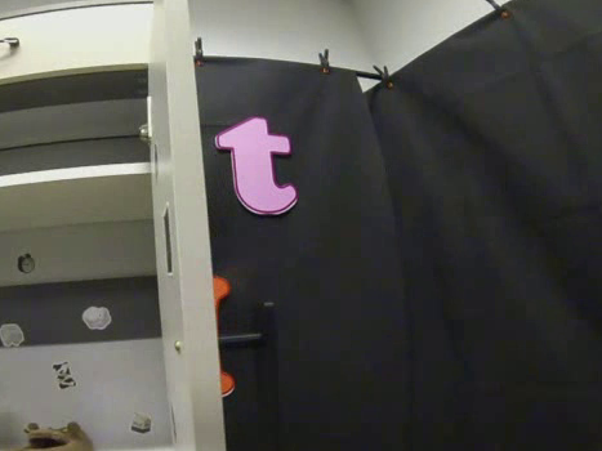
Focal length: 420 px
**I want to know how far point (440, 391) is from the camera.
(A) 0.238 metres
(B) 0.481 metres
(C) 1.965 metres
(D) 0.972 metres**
D

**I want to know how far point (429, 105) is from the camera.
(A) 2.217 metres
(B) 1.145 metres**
B

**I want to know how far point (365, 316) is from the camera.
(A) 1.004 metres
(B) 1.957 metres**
A

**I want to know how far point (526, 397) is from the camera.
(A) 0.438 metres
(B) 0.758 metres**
B

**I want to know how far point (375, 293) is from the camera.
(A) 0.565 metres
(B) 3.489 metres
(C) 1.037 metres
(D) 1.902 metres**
C

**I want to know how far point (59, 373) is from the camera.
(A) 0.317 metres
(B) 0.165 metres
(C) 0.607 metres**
C

